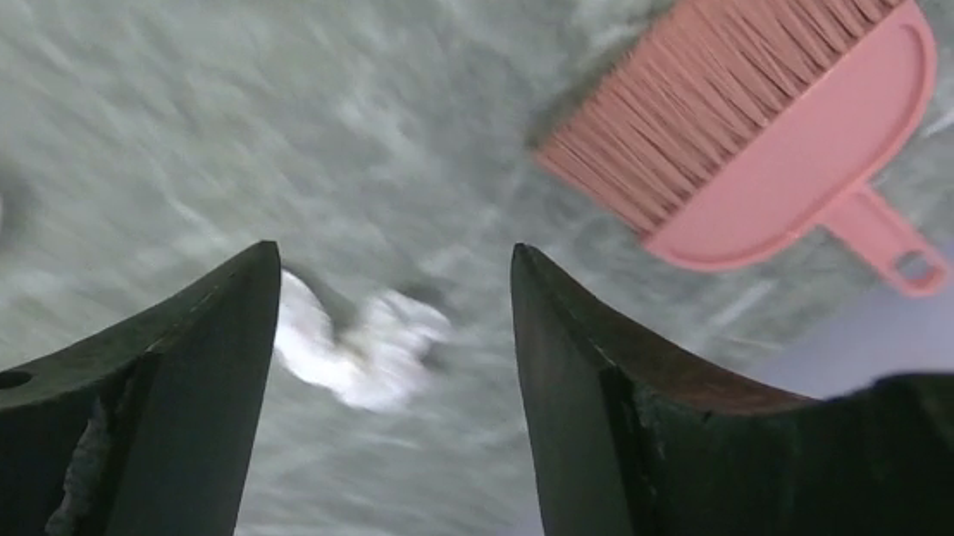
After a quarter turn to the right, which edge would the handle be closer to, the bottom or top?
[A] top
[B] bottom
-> [B]
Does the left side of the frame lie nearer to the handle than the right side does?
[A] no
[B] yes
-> [A]
